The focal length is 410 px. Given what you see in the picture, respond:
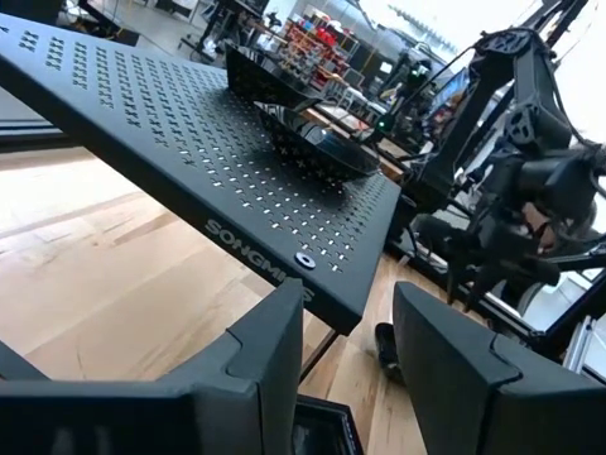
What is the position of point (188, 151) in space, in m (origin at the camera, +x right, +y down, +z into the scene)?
(-0.053, -0.036, 0.194)

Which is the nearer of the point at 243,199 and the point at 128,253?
the point at 243,199

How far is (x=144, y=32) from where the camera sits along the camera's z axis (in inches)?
161.24

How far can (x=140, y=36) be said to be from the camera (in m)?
4.117

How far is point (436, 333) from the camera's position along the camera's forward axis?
77 millimetres

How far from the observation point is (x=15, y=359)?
0.232m

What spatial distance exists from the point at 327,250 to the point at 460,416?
0.119 m

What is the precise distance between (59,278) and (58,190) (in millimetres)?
118

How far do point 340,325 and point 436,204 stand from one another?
60.8cm

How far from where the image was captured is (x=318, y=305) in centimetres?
15.6

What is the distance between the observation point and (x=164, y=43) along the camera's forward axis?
410.8 cm

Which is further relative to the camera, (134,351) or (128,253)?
(128,253)

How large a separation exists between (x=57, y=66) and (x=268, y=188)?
0.372 feet

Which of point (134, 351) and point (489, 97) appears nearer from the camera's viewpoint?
point (134, 351)

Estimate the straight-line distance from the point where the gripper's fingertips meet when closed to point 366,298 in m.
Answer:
0.059

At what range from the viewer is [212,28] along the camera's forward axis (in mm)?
4085

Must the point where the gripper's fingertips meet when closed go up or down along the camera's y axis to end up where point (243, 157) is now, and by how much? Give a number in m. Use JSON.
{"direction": "up", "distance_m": 0.058}

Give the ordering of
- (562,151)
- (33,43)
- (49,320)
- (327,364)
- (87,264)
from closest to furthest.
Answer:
(33,43) → (49,320) → (87,264) → (327,364) → (562,151)

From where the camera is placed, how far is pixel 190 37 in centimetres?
413.5

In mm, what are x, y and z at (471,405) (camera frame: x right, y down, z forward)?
(27, 29, 65)

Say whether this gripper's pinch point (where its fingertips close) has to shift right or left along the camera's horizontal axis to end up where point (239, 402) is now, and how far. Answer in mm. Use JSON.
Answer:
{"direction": "left", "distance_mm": 21}

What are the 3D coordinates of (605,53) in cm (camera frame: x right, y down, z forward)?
(257.0, -147.6, 335.1)

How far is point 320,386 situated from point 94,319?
18.3cm

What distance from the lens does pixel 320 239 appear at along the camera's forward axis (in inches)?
7.51

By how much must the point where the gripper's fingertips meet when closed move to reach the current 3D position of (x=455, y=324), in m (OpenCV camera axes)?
(0.015, -0.001, -0.031)

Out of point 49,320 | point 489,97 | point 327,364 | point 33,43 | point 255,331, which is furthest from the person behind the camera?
point 489,97

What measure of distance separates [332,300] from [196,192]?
0.068 metres
